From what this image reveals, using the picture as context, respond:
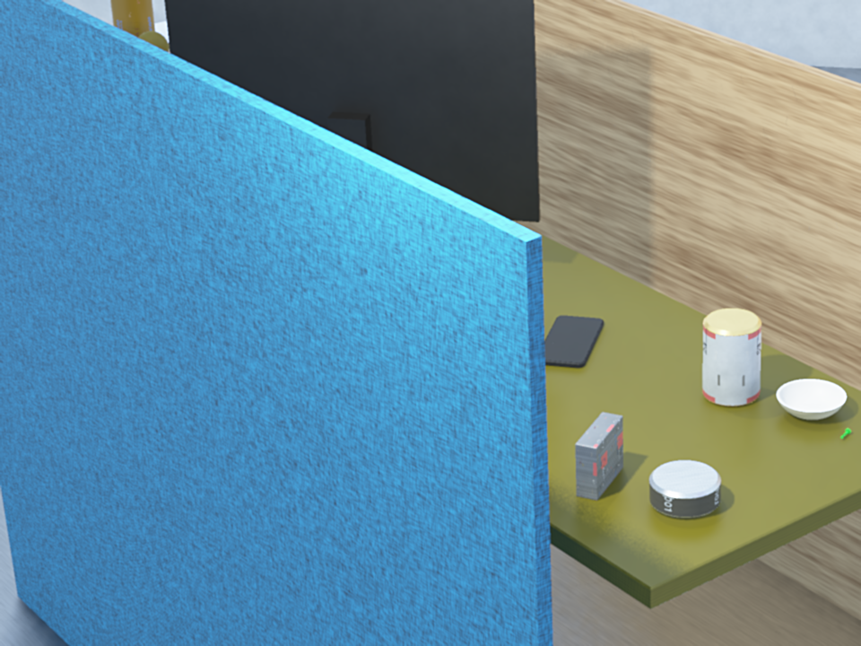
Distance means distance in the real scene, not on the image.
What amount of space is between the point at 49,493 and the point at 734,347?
1227 millimetres

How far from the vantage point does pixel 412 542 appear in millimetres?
2539

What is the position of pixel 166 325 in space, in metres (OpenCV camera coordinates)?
(-0.352, 0.003, 2.919)

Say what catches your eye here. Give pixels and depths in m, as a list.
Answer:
- box [599, 456]: 2.626 m
- bowl [811, 398]: 2.835 m

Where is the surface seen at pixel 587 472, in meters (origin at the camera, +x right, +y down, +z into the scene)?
(0.188, 0.179, 2.633)

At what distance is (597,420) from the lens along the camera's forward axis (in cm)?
267.1

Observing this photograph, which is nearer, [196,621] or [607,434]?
[607,434]

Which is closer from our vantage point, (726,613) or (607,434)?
(607,434)

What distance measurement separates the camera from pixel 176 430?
299.6 cm

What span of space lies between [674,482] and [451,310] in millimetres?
445

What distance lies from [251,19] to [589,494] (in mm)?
870

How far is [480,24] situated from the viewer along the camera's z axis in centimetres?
296.3

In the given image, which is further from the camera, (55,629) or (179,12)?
(55,629)

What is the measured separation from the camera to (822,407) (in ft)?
9.234

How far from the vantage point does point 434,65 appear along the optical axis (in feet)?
9.867

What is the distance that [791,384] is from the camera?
2.836 m

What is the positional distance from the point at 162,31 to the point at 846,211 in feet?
4.496

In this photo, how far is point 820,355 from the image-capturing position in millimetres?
3455
